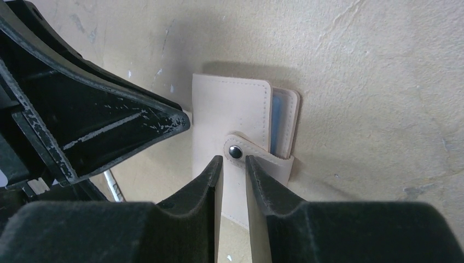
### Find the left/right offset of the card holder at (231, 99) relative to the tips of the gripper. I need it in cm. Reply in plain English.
The sideways correction needed to align the end effector with the card holder is 0.2 centimeters left.

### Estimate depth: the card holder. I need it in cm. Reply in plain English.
By my estimate, the card holder is 15.4 centimeters from the camera.

